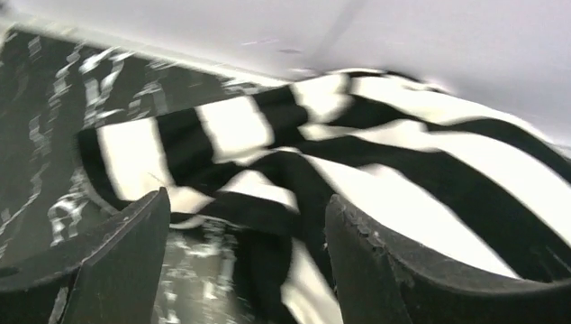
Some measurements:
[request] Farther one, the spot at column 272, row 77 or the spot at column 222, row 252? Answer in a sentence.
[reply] Between the spot at column 272, row 77 and the spot at column 222, row 252, the object deeper in the scene is the spot at column 272, row 77.
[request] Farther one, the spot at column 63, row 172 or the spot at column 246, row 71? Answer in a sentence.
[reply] Between the spot at column 63, row 172 and the spot at column 246, row 71, the object deeper in the scene is the spot at column 246, row 71.
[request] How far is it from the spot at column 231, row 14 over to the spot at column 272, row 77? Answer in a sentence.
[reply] The straight-line distance between the spot at column 231, row 14 and the spot at column 272, row 77 is 10.1 cm.
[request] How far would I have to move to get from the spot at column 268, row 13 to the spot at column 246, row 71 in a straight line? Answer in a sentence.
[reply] The spot at column 268, row 13 and the spot at column 246, row 71 sit about 8.9 cm from each other.
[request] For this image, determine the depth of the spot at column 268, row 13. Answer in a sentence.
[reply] The z-distance from the camera to the spot at column 268, row 13 is 41.2 cm.
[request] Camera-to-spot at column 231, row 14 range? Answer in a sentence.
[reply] The distance between the lens and the spot at column 231, row 14 is 41.6 cm.
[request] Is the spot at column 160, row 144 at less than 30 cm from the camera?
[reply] no
